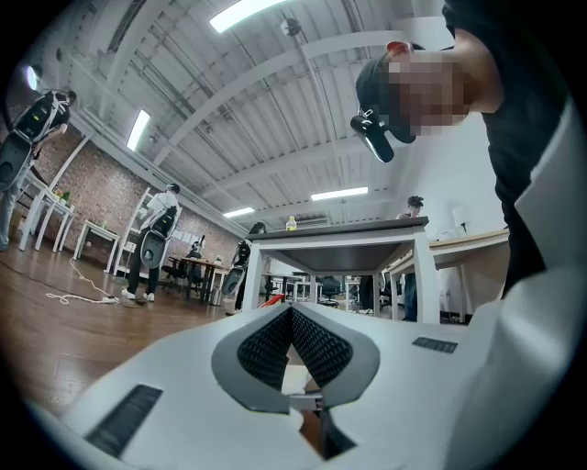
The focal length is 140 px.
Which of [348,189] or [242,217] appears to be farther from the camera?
[242,217]

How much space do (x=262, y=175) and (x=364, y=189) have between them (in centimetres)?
217.3

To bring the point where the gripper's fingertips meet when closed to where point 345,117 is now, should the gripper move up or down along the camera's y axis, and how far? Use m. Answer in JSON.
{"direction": "up", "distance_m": 1.963}

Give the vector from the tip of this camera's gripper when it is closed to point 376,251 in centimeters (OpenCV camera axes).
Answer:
(44.2, 4.5, 54.8)

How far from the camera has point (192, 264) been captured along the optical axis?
244.0 centimetres

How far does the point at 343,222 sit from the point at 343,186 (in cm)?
203.7

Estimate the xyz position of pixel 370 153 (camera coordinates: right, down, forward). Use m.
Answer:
(1.613, -1.609, 2.379)

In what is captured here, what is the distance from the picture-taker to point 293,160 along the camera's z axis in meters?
2.49

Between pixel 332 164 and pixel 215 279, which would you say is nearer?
pixel 332 164

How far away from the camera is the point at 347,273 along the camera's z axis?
142.4 centimetres

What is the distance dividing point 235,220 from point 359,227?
5366mm

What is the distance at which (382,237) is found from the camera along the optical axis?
458mm

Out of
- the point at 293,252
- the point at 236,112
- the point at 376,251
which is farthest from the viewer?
the point at 236,112

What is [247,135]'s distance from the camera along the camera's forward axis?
2.27m

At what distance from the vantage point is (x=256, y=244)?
68.5 cm

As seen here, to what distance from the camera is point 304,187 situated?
360.4 centimetres

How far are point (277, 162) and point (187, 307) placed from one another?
3014 millimetres

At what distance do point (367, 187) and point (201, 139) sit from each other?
3558 millimetres

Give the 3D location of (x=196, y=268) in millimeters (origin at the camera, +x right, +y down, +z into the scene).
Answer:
(-2307, 886, 2946)

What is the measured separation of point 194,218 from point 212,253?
1352 mm

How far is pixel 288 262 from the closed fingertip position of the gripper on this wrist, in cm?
94.8

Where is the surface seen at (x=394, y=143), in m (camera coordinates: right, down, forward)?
(1.735, -1.487, 1.755)

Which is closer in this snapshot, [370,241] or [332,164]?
[370,241]

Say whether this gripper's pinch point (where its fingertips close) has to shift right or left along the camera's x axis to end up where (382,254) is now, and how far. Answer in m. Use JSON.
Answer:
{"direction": "right", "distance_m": 0.520}

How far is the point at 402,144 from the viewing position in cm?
172.5

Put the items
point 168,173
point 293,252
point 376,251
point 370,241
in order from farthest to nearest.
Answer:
1. point 168,173
2. point 293,252
3. point 376,251
4. point 370,241

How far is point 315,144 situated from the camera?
2376mm
